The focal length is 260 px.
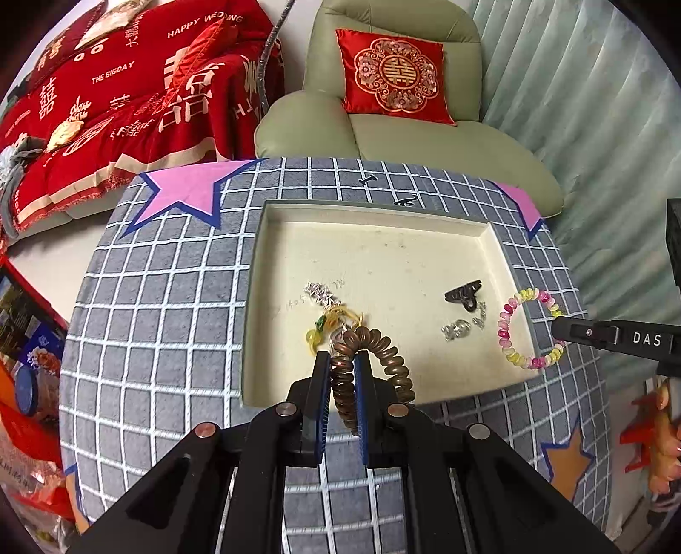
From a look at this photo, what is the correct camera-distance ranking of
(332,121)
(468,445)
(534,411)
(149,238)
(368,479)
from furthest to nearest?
1. (332,121)
2. (149,238)
3. (534,411)
4. (368,479)
5. (468,445)

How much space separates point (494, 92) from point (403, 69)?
0.556 metres

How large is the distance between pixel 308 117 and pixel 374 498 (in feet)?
2.381

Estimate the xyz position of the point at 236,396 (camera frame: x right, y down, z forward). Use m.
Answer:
(-0.091, 0.089, 0.199)

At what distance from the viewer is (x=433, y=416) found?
8.37 inches

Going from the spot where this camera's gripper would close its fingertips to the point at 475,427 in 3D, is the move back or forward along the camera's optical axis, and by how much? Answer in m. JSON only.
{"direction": "back", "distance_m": 0.068}

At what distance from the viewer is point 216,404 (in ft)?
0.630

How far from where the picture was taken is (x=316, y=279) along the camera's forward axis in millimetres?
261

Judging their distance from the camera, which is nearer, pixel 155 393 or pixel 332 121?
pixel 155 393

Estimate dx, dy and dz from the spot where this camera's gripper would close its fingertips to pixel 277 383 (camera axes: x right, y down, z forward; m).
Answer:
(-0.056, 0.043, 0.078)

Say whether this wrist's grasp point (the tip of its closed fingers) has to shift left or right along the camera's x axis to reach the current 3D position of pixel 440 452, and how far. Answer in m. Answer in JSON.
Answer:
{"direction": "right", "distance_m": 0.025}

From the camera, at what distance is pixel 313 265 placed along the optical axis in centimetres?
26.8

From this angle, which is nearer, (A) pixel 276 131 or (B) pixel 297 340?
(B) pixel 297 340

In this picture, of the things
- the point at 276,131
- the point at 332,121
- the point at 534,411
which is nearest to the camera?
the point at 534,411

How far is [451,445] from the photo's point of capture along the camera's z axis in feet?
0.201

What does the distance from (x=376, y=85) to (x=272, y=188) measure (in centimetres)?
66.5

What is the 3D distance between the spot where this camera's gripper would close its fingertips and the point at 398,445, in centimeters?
6.8

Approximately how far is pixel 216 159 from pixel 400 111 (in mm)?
613

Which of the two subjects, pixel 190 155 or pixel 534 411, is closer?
pixel 534 411

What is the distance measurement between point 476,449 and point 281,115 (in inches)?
27.71

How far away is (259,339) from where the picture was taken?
22.1 cm

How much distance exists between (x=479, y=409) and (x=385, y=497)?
12.5 centimetres

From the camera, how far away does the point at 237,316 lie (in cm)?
23.4

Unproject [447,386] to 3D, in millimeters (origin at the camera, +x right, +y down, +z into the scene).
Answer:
(99, 90, 226)

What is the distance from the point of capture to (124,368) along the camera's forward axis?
18.6 cm

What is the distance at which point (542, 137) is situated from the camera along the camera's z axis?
67.7 centimetres

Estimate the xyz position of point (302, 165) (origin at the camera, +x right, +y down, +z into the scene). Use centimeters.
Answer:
(-6.0, -18.6, 35.6)
